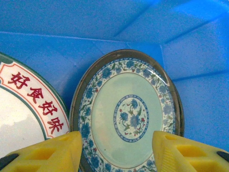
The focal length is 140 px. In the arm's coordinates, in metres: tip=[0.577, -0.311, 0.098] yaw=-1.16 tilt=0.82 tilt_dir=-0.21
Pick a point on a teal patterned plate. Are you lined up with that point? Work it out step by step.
Teal patterned plate: pixel (129, 115)
Where the gripper would land if lowered vertically: (90, 131)
Error right in the image: about 0.049 m
Error up in the image: about 0.014 m
Image right, in the arm's axes = (cos(yaw), sin(yaw)) = (cos(-1.16), sin(-1.16)) = (0.399, -0.917)
Image up, in the arm's axes = (-sin(yaw), cos(yaw)) = (0.917, 0.399)
Move = error right * image right + error up * image up = 0.049 * (0.399, -0.917) + 0.014 * (0.917, 0.399) = (0.032, -0.039) m
Target = tip + move = (0.577, -0.311) + (0.032, -0.039) = (0.609, -0.350) m
Length of the move = sqrt(0.032^2 + (-0.039)^2) = 0.050 m
Lined up (within 0.02 m)? 0.050 >= 0.02, so no
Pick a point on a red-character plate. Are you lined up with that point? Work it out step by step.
Red-character plate: pixel (21, 115)
Where the gripper would land if lowered vertically: (90, 131)
Error right in the image: about -0.057 m
Error up in the image: about 0.015 m
Image right, in the arm's axes = (cos(yaw), sin(yaw)) = (cos(-1.16), sin(-1.16)) = (0.399, -0.917)
Image up, in the arm's axes = (-sin(yaw), cos(yaw)) = (0.917, 0.399)
Move = error right * image right + error up * image up = -0.057 * (0.399, -0.917) + 0.015 * (0.917, 0.399) = (-0.009, 0.058) m
Target = tip + move = (0.577, -0.311) + (-0.009, 0.058) = (0.568, -0.253) m
Length of the move = sqrt((-0.009)^2 + 0.058^2) = 0.059 m
Lined up (within 0.02 m)? 0.059 >= 0.02, so no
